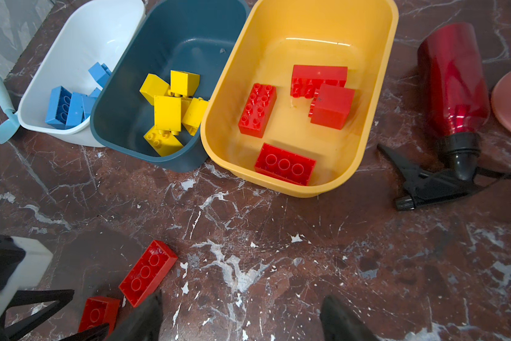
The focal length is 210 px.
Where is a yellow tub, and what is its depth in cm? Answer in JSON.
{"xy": [321, 32], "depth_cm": 28.9}
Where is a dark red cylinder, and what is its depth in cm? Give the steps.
Pixel: (449, 58)
Opposite edges: (445, 26), (460, 132)
Size in the image = sqrt((460 - 445)^2 + (132 - 26)^2) = 107 px
True size ≈ 11.4 cm
Depth = focal length * true size / size in the image = 210 * 11.4 / 107 = 22.4 cm
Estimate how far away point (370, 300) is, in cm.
20.4
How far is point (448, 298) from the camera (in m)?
0.191
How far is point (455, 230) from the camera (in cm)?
20.5
